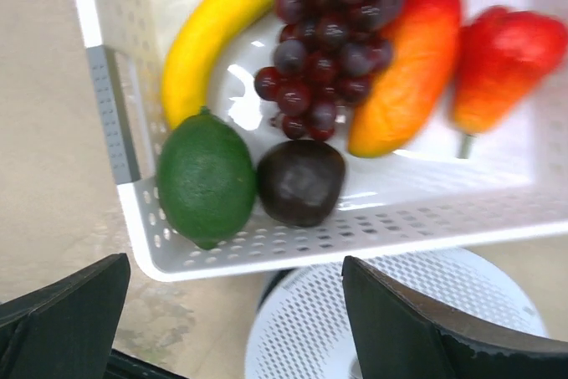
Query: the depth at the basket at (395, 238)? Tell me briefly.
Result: About 215 millimeters from the camera.
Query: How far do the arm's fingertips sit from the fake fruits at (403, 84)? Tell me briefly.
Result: That's about 156 millimeters.
